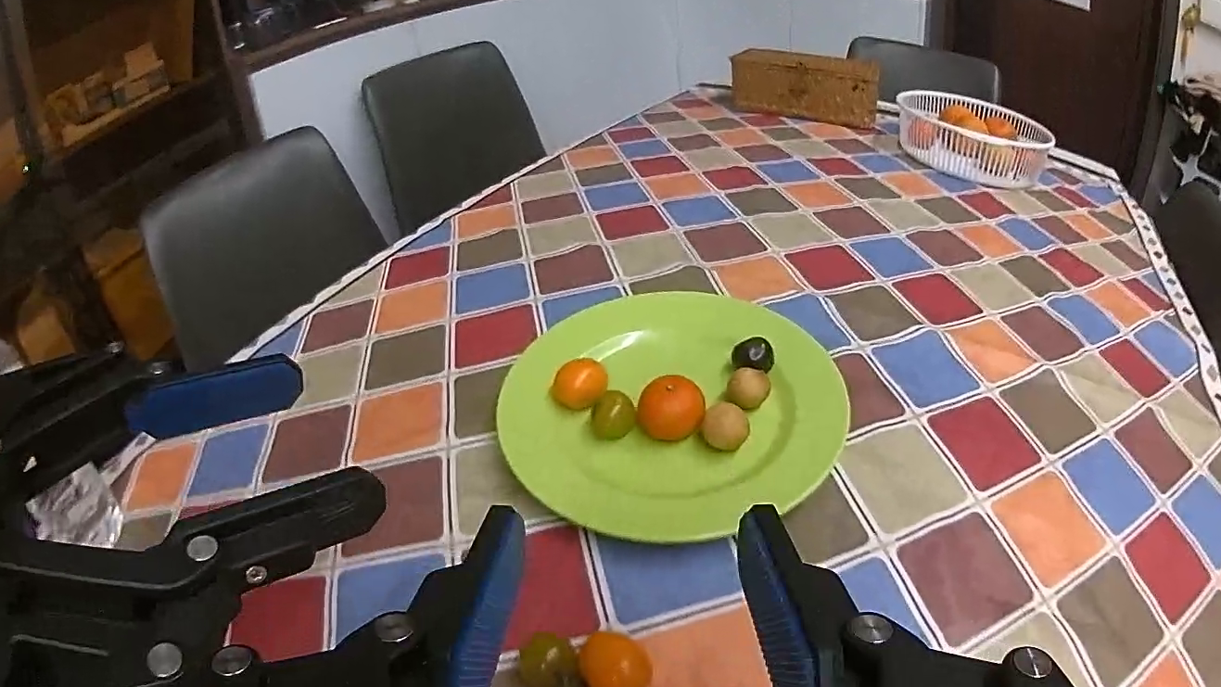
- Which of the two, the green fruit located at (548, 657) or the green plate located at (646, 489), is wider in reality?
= green plate
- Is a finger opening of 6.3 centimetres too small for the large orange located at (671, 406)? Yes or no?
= no
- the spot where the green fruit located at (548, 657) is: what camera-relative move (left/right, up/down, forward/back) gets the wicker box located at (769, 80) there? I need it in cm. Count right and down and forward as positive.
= (-26.9, 60.6, -63.4)
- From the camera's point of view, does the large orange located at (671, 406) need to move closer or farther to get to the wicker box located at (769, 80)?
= farther
